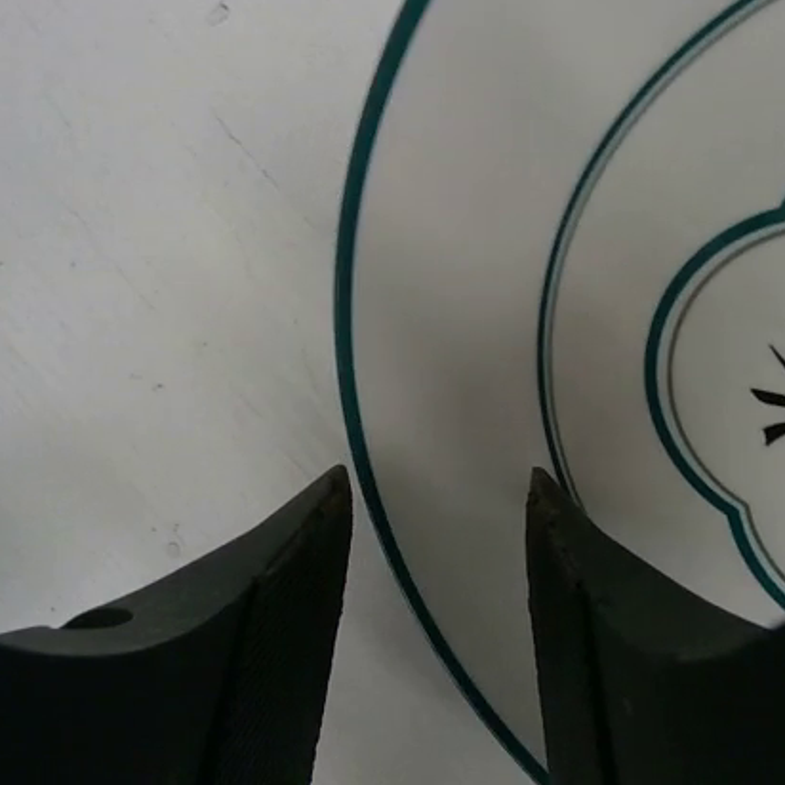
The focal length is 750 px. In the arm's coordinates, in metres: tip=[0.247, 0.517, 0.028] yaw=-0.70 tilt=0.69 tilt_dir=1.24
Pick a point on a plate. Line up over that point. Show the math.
Plate: at (707, 212)
Going straight down, the gripper lands at: (449, 474)
Error right in the image ≈ 0.047 m
Error up in the image ≈ 0.054 m
Image right, in the arm's axes = (cos(yaw), sin(yaw)) = (cos(-0.70), sin(-0.70)) = (0.765, -0.644)
Image up, in the arm's axes = (-sin(yaw), cos(yaw)) = (0.644, 0.765)
Move = error right · image right + error up · image up = 0.047 · (0.765, -0.644) + 0.054 · (0.644, 0.765) = (0.071, 0.011) m
Goal = tip + move = (0.247, 0.517) + (0.071, 0.011) = (0.318, 0.528) m
Length of the move = √(0.071² + 0.011²) = 0.072 m
Lined up to begin with (within 0.02 m)? 0.072 ≥ 0.02, so no
